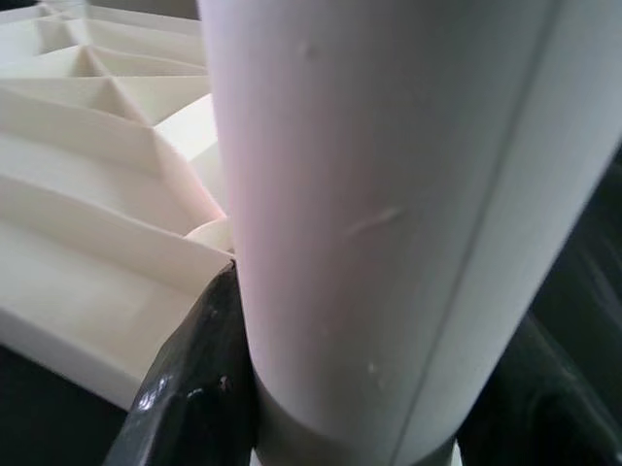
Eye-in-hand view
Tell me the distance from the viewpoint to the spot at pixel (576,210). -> Roughly 5.4 centimetres
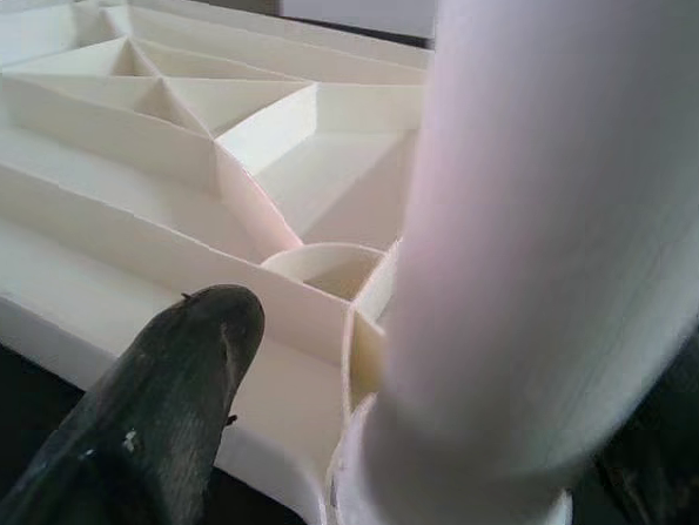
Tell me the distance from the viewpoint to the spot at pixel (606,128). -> Roughly 4.0 centimetres
